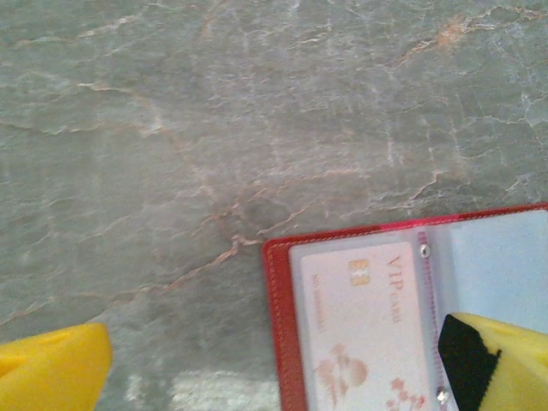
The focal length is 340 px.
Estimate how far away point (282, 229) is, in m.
0.164
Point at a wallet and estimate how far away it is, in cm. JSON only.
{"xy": [362, 297], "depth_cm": 16.0}
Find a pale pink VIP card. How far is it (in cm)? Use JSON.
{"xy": [362, 347], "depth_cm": 16.0}
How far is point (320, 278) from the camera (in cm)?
16.0
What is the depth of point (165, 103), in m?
0.160
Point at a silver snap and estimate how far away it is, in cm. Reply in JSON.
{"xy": [425, 250], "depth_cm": 16.9}
